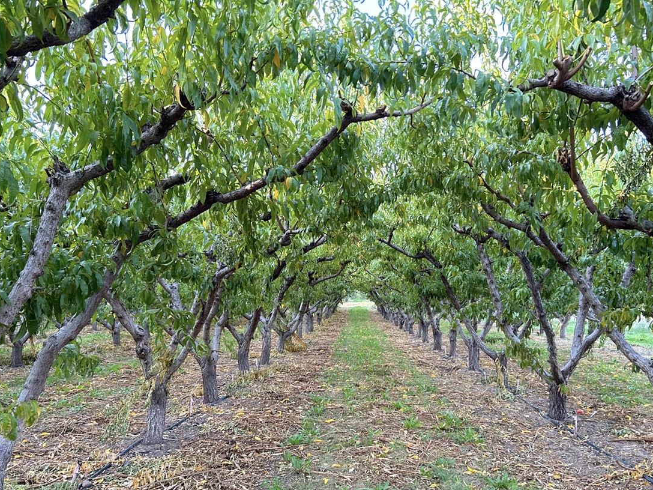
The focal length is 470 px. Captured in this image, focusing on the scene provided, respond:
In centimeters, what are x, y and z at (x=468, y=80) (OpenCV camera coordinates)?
(108, -125, 351)

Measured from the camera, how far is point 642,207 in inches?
148

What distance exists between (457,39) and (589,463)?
531 cm

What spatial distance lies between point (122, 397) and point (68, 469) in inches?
168

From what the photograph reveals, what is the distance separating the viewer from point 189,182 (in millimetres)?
3860

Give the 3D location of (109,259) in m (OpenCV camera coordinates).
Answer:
(-1.33, 0.09, 2.95)

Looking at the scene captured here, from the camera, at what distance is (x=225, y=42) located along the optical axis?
233cm

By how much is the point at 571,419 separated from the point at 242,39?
7.77 metres

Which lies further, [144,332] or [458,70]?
[144,332]

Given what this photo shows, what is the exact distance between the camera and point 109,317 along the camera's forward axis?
625cm

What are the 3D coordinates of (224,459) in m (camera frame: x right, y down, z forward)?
(-1.24, 2.62, 5.79)

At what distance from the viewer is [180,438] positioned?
263 inches

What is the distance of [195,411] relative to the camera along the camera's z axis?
326 inches

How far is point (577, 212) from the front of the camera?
4.23m

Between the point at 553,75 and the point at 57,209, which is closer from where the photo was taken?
the point at 57,209

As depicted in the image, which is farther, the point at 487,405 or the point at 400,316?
the point at 400,316

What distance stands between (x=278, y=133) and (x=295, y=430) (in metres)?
4.91

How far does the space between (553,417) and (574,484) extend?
2789mm

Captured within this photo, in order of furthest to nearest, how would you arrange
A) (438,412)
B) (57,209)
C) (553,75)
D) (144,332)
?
(438,412), (144,332), (553,75), (57,209)

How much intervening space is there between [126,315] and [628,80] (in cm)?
528

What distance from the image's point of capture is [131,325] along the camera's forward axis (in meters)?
5.53

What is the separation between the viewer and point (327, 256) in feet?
38.8

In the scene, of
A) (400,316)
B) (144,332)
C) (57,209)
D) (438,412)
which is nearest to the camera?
(57,209)
